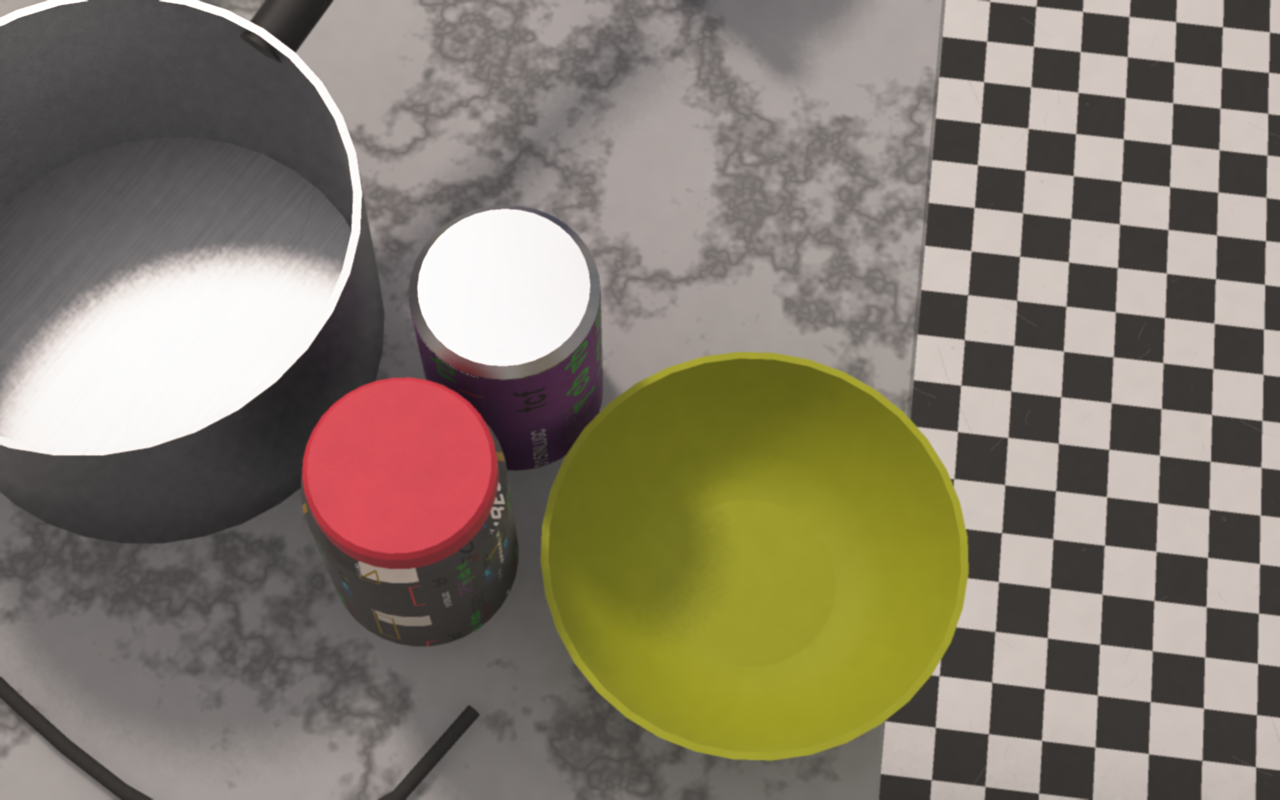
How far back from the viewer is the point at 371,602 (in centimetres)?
83.1

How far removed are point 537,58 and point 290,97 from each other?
5.58 inches

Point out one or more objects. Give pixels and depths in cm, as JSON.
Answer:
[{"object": "can", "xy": [513, 327], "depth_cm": 82.0}]

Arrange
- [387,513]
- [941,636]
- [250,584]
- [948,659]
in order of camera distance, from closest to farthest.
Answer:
[387,513] → [941,636] → [250,584] → [948,659]

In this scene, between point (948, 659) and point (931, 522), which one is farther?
point (948, 659)

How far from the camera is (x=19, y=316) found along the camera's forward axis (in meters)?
0.936

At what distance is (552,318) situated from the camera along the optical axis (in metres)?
0.821

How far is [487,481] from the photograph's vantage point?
2.596 feet

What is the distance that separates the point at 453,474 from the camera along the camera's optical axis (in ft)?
2.599

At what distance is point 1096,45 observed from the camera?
6.412ft

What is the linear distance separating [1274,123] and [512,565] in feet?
4.138

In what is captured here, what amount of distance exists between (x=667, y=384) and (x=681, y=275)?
0.084 metres

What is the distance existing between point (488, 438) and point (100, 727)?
21.5cm

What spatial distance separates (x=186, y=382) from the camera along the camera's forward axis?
925 mm

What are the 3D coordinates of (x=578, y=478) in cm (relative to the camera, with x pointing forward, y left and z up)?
(87.2, 2.5, -3.2)

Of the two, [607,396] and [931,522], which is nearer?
[931,522]

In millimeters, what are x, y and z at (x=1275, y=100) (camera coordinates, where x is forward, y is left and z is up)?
(1934, -571, 269)

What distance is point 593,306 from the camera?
0.826 meters
